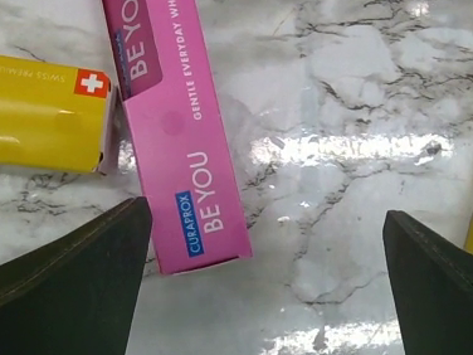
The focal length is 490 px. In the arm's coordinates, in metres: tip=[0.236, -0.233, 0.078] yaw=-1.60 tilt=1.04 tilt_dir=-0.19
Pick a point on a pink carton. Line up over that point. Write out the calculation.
Pink carton: pixel (188, 181)
Where the gripper would land: (245, 227)
Gap right in the image ≈ -0.020 m
Gap up in the image ≈ 0.015 m
Image right, in the arm's axes = (cos(yaw), sin(yaw)) = (cos(-1.60), sin(-1.60)) = (-0.029, -1.000)
Image up, in the arm's axes = (-sin(yaw), cos(yaw)) = (1.000, -0.029)
Move = gap right × image right + gap up × image up = -0.020 × (-0.029, -1.000) + 0.015 × (1.000, -0.029) = (0.016, 0.020) m
Target = tip + move = (0.236, -0.233) + (0.016, 0.020) = (0.252, -0.213) m
Distance to move = √(0.016² + 0.020²) = 0.026 m
Lined up to begin with (within 0.02 m)? 0.026 ≥ 0.02, so no
